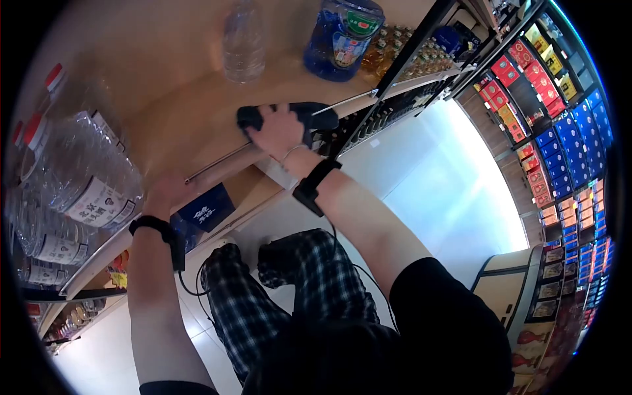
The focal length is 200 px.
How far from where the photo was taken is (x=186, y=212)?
545mm

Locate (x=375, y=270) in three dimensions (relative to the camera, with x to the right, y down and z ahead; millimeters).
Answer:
(90, 114, 262)

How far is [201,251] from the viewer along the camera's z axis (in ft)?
2.58

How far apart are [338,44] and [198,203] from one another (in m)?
0.62

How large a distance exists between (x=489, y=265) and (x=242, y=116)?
91.61 inches

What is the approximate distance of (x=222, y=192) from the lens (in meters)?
0.65

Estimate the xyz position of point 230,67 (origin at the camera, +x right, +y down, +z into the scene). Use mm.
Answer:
(-227, -342, 454)

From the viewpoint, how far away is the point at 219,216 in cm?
75.7

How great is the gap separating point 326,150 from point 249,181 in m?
0.43

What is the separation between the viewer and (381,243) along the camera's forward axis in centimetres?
26.3

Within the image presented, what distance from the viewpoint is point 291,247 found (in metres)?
0.65

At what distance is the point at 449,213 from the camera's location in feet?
4.66

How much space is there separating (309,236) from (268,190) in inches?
16.02

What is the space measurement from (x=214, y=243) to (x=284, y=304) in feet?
1.45

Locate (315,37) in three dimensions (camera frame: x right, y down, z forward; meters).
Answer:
(0.009, -0.435, 0.456)

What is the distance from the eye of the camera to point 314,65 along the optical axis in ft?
1.72

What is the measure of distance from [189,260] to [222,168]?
61.3cm

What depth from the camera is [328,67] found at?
1.719ft
